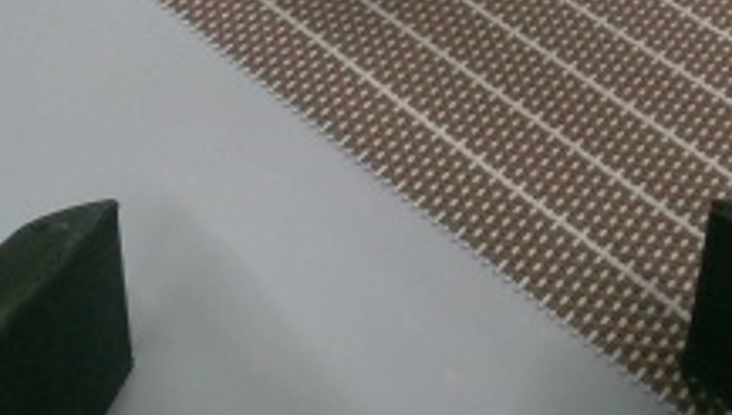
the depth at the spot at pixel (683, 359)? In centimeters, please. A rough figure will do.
10 cm from the camera.
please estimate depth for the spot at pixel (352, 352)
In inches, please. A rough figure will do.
About 4 in from the camera.
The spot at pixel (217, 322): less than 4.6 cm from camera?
no
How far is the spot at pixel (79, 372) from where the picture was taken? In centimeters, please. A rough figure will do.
Approximately 8 cm.
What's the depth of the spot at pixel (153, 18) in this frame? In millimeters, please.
It's 130 mm away.
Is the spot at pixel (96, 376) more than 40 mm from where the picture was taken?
yes
